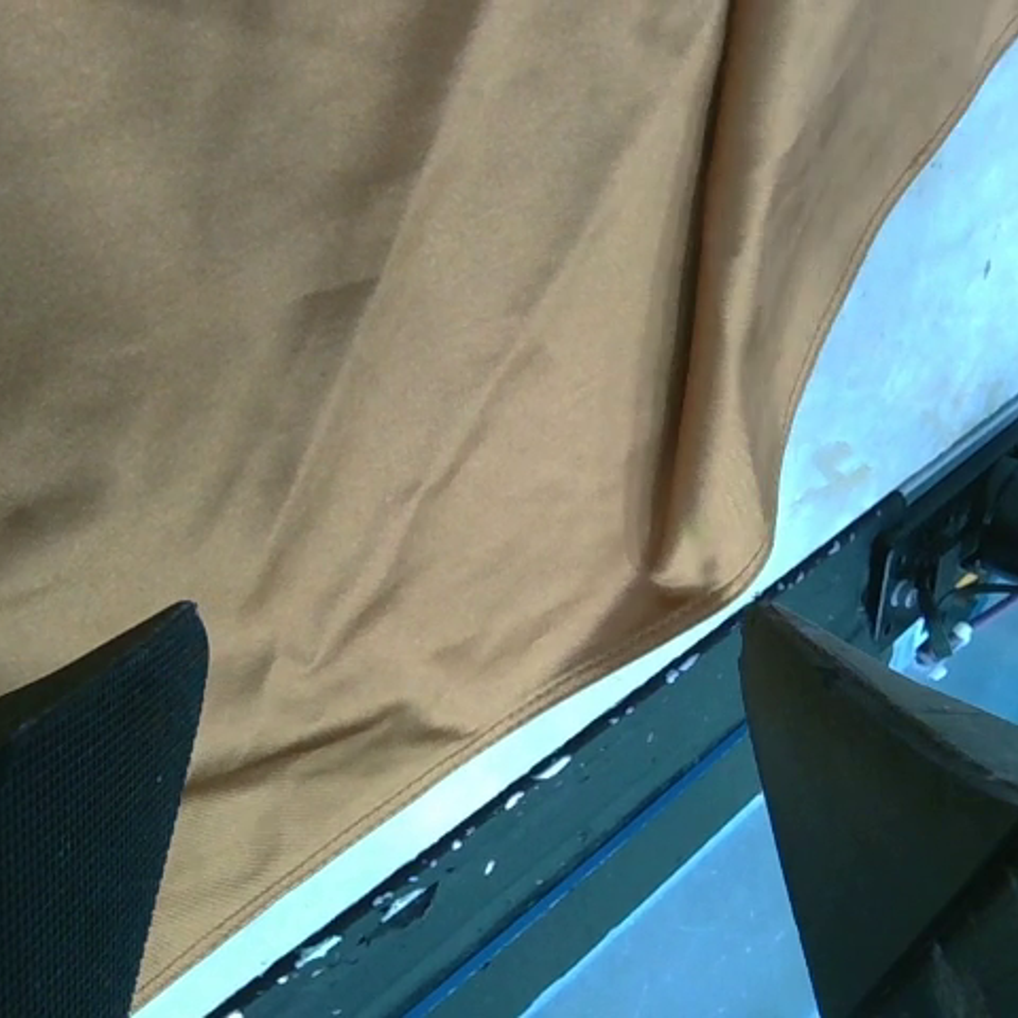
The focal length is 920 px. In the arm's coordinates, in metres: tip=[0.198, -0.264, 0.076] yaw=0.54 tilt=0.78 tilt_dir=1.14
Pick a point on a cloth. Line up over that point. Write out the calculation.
Cloth: at (274, 308)
Where the gripper would land: (281, 495)
Gap right in the image ≈ 0.002 m
Gap up in the image ≈ 0.040 m
Image right, in the arm's axes = (cos(yaw), sin(yaw)) = (cos(0.54), sin(0.54)) = (0.858, 0.514)
Image up, in the arm's axes = (-sin(yaw), cos(yaw)) = (-0.514, 0.858)
Move = gap right × image right + gap up × image up = 0.002 × (0.858, 0.514) + 0.040 × (-0.514, 0.858) = (-0.019, 0.035) m
Target = tip + move = (0.198, -0.264) + (-0.019, 0.035) = (0.179, -0.229) m
Length of the move = √((-0.019)² + 0.035²) = 0.040 m
Lined up before moving (within 0.02 m)? 0.040 ≥ 0.02, so no
